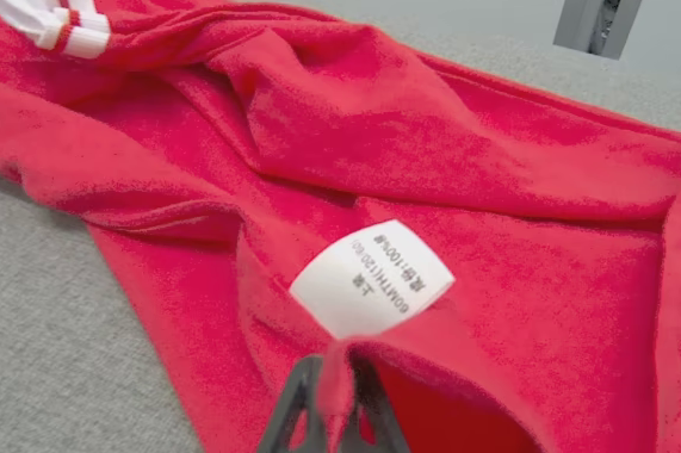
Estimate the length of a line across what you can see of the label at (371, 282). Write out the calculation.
Real span ≈ 2.9 cm
Opposite edges: (322, 326), (420, 239)
Span in the image = √((420 - 322)² + (326 - 239)²) = 131 px
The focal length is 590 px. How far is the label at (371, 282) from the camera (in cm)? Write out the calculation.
Depth = focal length · real span / span in the image = 590 · 2.9 / 131 = 13.1 cm
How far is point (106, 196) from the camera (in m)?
0.17
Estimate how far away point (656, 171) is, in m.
0.20
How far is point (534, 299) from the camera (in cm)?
16.4
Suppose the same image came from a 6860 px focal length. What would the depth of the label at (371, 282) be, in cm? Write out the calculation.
Depth = focal length · real span / span in the image = 6860 · 2.9 / 131 = 151.9 cm
